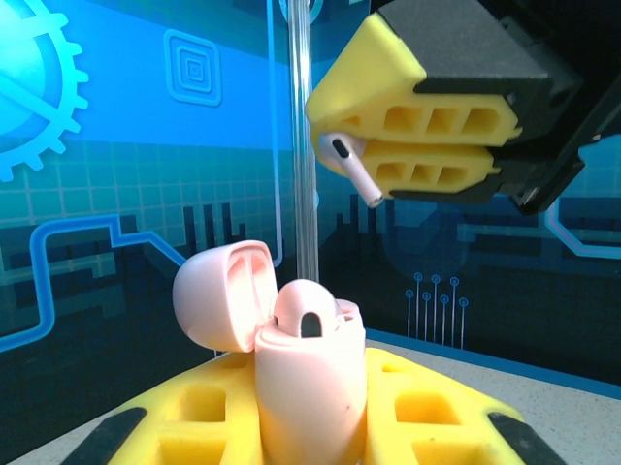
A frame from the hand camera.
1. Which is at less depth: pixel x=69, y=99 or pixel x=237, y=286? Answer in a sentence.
Between pixel x=69, y=99 and pixel x=237, y=286, the one that comes first in depth is pixel x=237, y=286.
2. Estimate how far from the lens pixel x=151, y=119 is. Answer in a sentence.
In camera coordinates, pixel x=151, y=119 has a depth of 60.3 cm.
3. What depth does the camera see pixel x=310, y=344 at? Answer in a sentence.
Seen from the camera, pixel x=310, y=344 lies at a depth of 6.1 cm.
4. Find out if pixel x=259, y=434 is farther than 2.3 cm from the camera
yes
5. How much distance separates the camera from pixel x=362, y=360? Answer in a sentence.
The distance between the lens and pixel x=362, y=360 is 6.5 cm.
